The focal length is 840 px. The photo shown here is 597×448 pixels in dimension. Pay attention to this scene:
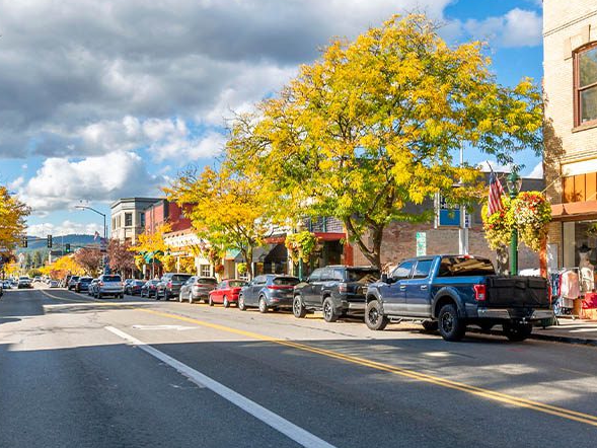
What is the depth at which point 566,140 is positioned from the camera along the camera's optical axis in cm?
2606

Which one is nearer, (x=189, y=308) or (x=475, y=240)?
(x=189, y=308)

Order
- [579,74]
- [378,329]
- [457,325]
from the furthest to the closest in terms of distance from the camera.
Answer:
[579,74] → [378,329] → [457,325]

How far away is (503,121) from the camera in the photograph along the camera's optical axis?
25910 mm

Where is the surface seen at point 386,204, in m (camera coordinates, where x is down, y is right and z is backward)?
(-0.66, 2.87, -27.58)

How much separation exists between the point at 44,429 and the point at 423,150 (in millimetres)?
18916

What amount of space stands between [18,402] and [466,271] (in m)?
10.9

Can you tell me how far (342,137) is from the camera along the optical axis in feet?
89.5

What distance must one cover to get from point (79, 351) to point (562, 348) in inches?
383

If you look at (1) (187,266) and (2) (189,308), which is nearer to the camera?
(2) (189,308)

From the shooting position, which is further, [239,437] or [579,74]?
[579,74]

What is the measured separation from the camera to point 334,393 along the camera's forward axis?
1078 centimetres

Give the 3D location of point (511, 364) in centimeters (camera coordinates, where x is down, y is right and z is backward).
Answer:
(230, 350, -1412)

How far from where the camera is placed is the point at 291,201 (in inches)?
1127

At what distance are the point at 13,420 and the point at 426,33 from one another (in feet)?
66.8

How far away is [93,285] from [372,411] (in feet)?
173

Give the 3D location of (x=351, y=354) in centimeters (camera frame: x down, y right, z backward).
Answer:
(237, 96, -1556)

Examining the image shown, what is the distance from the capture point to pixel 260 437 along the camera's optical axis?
8209mm

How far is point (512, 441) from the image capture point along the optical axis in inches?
316

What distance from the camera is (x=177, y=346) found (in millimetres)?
17448

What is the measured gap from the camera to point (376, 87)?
25828 millimetres

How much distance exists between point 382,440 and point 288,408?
192 cm

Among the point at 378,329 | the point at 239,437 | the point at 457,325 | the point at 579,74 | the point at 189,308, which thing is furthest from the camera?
the point at 189,308
